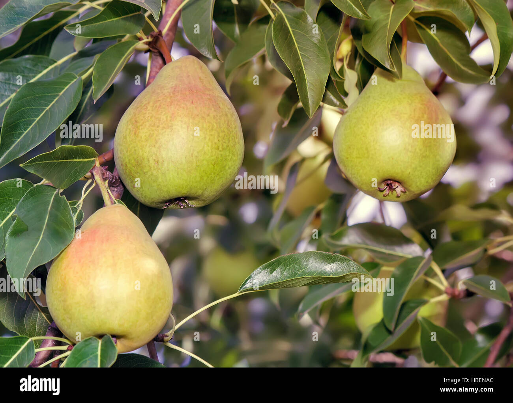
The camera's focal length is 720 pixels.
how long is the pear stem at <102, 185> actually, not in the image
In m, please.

It measures roughly 0.025m.

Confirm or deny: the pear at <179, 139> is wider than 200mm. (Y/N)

N

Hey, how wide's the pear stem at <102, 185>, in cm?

Looks like 0.5cm.

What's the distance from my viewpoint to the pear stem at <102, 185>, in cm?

Close to 44.3cm.

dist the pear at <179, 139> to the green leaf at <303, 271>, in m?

Approximately 0.108m.

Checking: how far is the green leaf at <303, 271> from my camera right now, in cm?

Somewhere near 42.5cm.

